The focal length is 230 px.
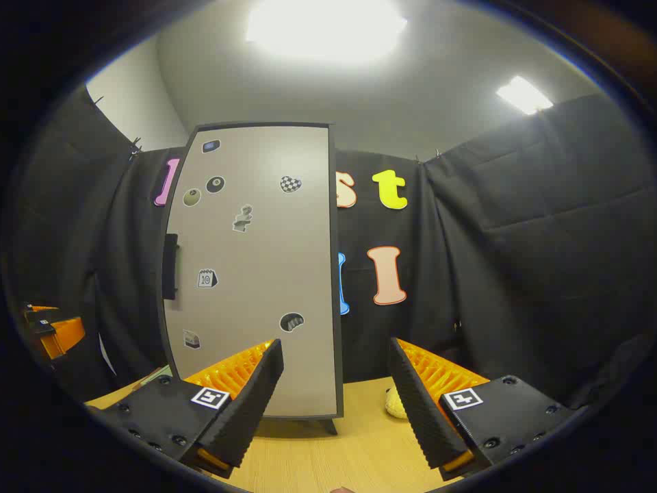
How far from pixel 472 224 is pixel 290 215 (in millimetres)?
805

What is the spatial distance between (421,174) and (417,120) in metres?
1.60

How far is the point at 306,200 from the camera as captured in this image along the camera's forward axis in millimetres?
439

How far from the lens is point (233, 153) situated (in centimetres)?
44.6

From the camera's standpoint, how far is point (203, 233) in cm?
39.7

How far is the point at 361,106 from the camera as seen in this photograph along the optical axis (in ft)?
6.20

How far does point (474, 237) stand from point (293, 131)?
83.9 centimetres

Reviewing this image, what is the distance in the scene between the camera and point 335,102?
1.84 metres

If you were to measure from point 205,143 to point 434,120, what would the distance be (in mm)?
2564

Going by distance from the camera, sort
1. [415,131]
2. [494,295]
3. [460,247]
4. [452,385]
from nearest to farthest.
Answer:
[452,385]
[494,295]
[460,247]
[415,131]

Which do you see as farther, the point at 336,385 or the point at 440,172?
the point at 440,172

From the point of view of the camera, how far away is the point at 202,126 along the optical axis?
0.46m

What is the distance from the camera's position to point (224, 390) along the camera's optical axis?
0.243 feet

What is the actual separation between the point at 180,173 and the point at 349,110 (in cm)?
221.2

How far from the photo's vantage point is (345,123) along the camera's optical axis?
214.8 cm

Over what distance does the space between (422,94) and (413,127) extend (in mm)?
562

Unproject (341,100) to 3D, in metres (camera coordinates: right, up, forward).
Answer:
(0.119, 1.735, 1.811)

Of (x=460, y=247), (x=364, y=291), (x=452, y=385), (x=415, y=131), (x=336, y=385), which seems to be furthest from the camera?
(x=415, y=131)

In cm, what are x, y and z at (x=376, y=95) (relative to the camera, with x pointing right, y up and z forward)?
(46.5, 176.9, 171.1)

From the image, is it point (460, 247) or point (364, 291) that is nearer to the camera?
point (460, 247)

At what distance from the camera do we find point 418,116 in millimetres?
1937

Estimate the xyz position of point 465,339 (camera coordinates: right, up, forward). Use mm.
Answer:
(574, -443, 717)
